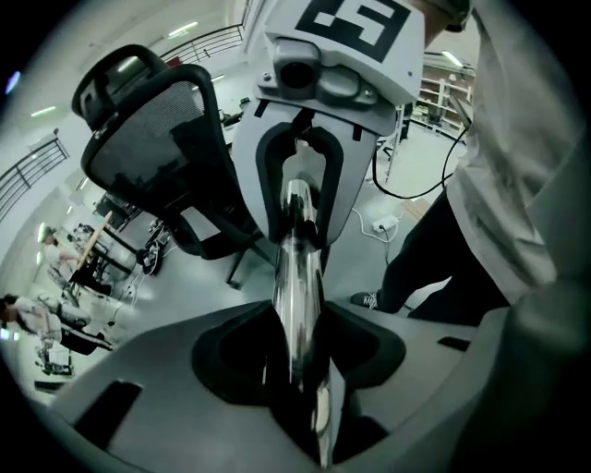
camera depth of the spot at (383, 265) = 0.872 m
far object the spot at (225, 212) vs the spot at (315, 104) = the spot at (225, 212)
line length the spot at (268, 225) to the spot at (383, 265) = 1.022 m
